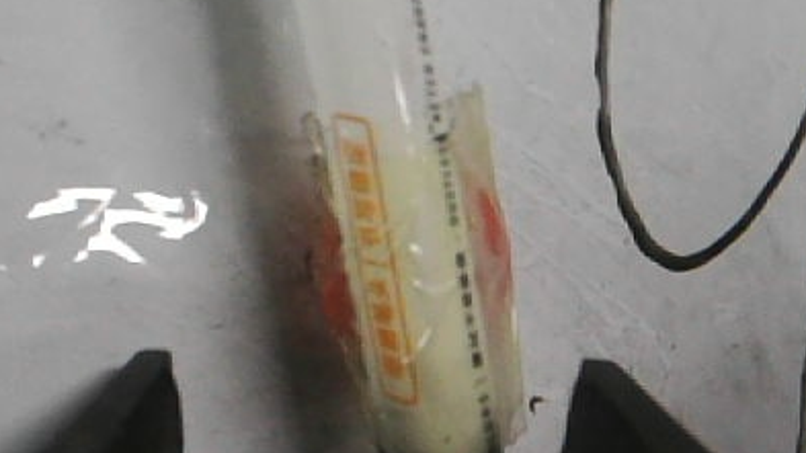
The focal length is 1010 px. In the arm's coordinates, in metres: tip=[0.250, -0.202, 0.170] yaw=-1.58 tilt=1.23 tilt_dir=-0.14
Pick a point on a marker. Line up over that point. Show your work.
Marker: pixel (374, 144)
Where the gripper would land: (370, 429)
Error right in the picture ≈ -0.011 m
Error up in the picture ≈ 0.018 m
Picture right, in the arm's axes = (cos(yaw), sin(yaw)) = (cos(-1.58), sin(-1.58)) = (-0.009, -1.000)
Picture up, in the arm's axes = (-sin(yaw), cos(yaw)) = (1.000, -0.009)
Move = error right × picture right + error up × picture up = -0.011 × (-0.009, -1.000) + 0.018 × (1.000, -0.009) = (0.018, 0.011) m
Target = tip + move = (0.250, -0.202) + (0.018, 0.011) = (0.268, -0.191) m
Distance to move = √(0.018² + 0.011²) = 0.021 m
Lined up already (within 0.02 m)? 0.021 ≥ 0.02, so no
